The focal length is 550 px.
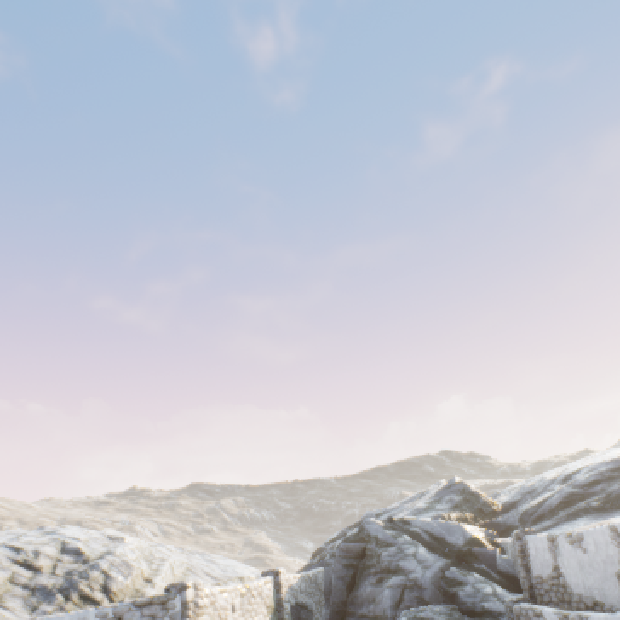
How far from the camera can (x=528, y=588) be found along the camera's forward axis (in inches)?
641

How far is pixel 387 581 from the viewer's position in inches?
748

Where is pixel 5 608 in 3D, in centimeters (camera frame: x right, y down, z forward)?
(-918, 941, 1718)

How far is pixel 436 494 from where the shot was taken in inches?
1087

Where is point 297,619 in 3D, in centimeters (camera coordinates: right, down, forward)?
(-39, 1144, 1884)

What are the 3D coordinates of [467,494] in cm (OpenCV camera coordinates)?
(872, 1039, 2791)

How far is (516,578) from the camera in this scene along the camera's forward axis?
18.4m

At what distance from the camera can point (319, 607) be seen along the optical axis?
2168cm

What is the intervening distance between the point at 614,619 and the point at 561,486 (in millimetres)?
16429

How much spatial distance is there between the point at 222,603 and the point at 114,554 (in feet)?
29.3

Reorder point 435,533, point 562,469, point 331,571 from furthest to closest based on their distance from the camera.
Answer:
point 562,469 → point 331,571 → point 435,533

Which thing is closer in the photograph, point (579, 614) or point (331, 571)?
point (579, 614)

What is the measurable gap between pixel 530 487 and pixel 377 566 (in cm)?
1391

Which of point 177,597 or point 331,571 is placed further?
point 331,571

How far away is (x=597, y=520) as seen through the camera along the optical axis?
2234cm

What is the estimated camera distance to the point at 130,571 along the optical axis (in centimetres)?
2044

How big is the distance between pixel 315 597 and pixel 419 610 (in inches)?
238

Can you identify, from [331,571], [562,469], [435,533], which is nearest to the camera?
[435,533]

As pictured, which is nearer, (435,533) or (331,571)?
(435,533)

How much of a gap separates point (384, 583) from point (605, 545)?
8975 millimetres

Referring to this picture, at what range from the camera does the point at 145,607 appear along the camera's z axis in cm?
1256

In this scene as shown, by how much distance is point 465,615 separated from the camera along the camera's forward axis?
16.9m

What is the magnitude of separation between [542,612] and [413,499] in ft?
51.1
